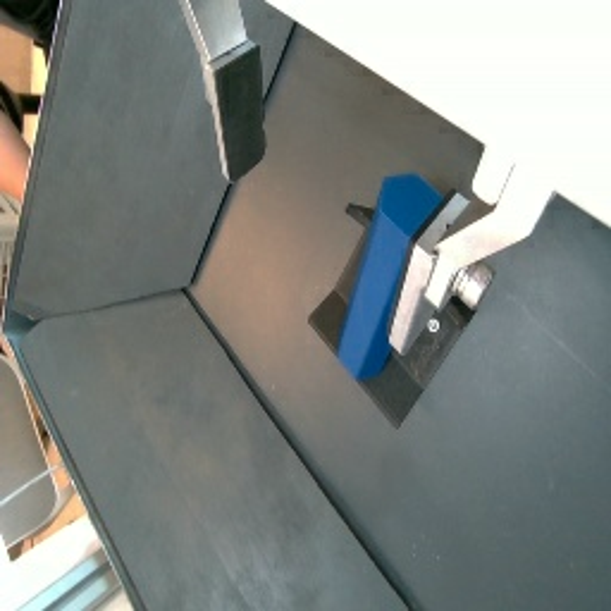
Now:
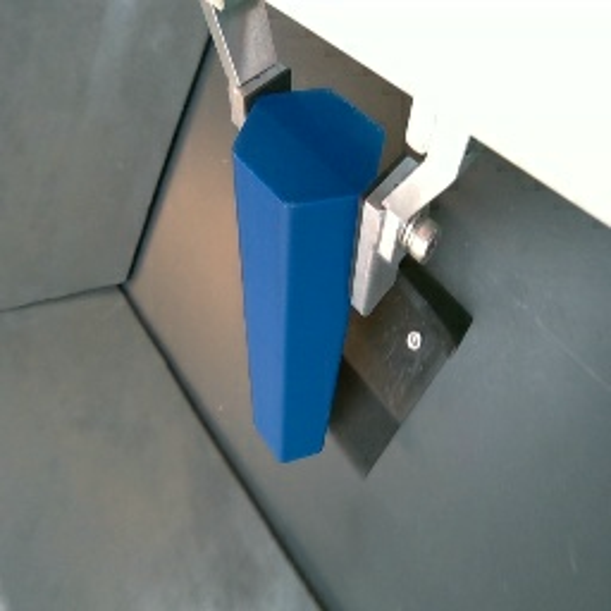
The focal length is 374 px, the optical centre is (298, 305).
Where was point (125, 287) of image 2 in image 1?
[187, 291]
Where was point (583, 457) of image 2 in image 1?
[557, 405]
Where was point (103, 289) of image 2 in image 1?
[170, 292]
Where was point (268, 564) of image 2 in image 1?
[316, 507]
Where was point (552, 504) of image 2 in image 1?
[535, 442]
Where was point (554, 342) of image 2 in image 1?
[535, 323]
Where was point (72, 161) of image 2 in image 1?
[154, 189]
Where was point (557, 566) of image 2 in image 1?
[539, 488]
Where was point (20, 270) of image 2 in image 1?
[105, 277]
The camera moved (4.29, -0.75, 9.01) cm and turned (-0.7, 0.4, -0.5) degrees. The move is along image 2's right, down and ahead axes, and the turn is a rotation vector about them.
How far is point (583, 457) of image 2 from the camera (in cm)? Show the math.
Match in image 1: (557, 405)
Lens distortion: small, but non-square pixels can throw off triangulation
Depth by eye ~ 22.4 cm
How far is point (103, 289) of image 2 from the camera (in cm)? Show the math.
Match in image 1: (170, 292)
Lens distortion: small
Corrected for the turn = (170, 292) rotated by (0.7, -0.4, 0.5) degrees = (167, 286)
Shift in x = 167 - 103 = 64 px
Pixels from centre = 167 - 298 = -131 px
Depth = (focal length * move right - pixels from centre * move ahead) / shift = (374 * 4.29 - (-131) * 9.01) / 64 = (1604.46 - (-1180.31)) / 64 = 2784.77 / 64 = 43.5 cm
